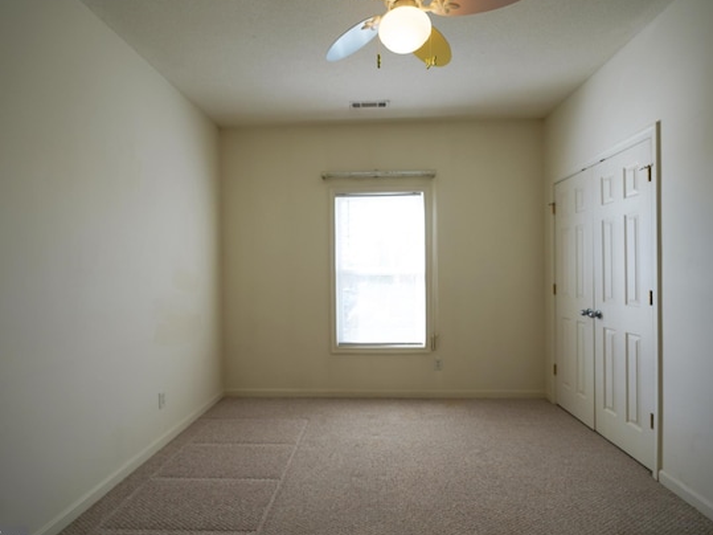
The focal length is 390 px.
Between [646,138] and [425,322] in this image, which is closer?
[646,138]

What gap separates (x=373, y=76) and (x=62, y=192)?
2.24 meters

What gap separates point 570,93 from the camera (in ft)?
11.2

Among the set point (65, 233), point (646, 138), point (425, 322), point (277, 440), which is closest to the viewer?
point (65, 233)

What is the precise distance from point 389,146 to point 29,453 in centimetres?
360

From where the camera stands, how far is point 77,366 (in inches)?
83.6

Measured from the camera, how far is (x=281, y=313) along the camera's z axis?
411 cm

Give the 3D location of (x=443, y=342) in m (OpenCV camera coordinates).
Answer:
(0.90, 0.77, 4.02)

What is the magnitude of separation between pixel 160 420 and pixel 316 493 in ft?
4.61

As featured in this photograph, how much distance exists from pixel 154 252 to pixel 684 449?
11.7 feet

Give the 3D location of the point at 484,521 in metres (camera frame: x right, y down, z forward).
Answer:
(0.65, 1.29, 1.98)

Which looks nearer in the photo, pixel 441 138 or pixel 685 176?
pixel 685 176

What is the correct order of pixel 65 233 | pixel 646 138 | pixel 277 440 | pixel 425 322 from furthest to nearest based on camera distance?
pixel 425 322, pixel 277 440, pixel 646 138, pixel 65 233

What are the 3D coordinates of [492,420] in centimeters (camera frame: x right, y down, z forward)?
(118, 132, 336)

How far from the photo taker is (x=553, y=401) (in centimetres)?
378

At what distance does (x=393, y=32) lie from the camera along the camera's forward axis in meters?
1.47

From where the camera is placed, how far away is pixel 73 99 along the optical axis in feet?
7.08

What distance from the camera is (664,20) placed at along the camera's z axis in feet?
7.62

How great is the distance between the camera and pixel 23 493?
178cm

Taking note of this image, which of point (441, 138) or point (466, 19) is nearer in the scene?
point (466, 19)

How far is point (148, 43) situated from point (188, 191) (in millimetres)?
1158

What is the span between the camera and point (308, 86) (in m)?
3.27

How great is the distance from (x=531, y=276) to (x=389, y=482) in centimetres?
257
